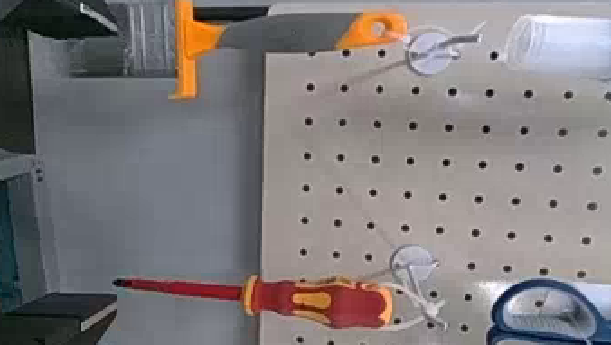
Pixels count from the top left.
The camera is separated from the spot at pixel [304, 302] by 26 centimetres.
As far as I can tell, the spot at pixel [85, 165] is 40 centimetres from the camera.
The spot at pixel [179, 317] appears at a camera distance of 41 centimetres.
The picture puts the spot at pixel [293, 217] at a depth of 35 centimetres.
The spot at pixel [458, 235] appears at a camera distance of 33 centimetres.
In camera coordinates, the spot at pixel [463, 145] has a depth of 32 centimetres.
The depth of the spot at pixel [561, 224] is 32 centimetres.
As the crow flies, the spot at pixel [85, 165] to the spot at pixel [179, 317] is 19 centimetres.
